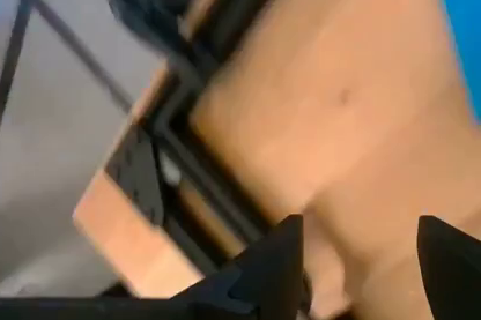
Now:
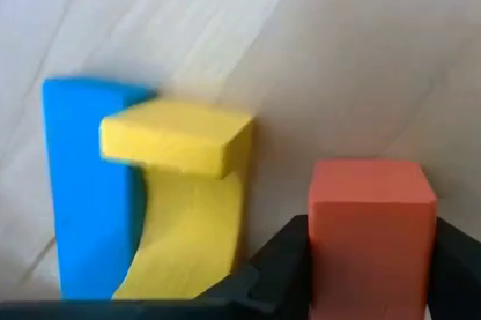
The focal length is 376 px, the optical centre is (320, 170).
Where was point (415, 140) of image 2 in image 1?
out of view
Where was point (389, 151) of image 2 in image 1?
out of view
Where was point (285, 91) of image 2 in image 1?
out of view
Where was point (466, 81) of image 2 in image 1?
out of view
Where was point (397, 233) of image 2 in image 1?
out of view
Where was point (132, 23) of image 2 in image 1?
out of view
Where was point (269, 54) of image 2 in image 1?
out of view
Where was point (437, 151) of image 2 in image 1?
out of view
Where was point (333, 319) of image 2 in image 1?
out of view
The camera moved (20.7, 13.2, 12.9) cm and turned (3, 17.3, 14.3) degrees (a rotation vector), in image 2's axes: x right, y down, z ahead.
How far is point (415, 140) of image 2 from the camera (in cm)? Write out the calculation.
Same point in image 1: out of view, so can't triangulate
Depth ≈ 11.1 cm
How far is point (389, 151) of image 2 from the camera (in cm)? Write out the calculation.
Same point in image 1: out of view, so can't triangulate
Depth ≈ 11.2 cm
